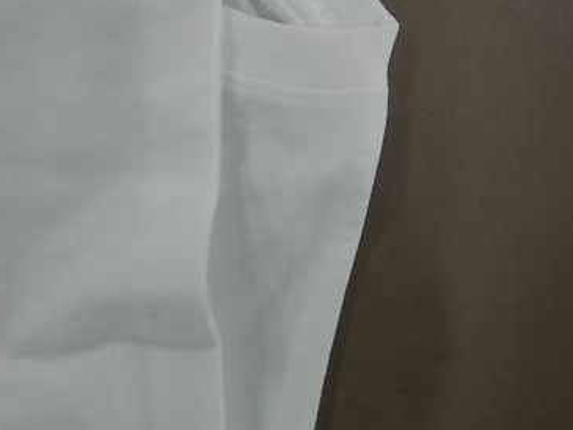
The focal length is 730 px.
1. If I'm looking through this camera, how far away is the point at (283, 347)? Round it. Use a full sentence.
The point at (283, 347) is at a depth of 22 cm.
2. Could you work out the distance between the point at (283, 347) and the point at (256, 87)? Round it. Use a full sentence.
The distance separating the point at (283, 347) and the point at (256, 87) is roughly 8 cm.
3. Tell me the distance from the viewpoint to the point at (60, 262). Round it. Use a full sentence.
The z-distance from the camera to the point at (60, 262) is 22 cm.
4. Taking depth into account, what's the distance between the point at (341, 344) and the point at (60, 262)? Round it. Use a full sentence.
As the crow flies, the point at (341, 344) to the point at (60, 262) is 9 cm.
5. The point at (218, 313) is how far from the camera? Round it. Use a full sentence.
The range from the camera to the point at (218, 313) is 22 cm.
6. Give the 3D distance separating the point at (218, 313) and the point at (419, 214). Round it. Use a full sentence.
The point at (419, 214) lies at a distance from the point at (218, 313) of about 7 cm.
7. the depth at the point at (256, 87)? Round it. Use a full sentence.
The estimated depth of the point at (256, 87) from the camera is 23 cm.
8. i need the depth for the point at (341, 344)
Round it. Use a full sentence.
The point at (341, 344) sits 23 cm from the camera.
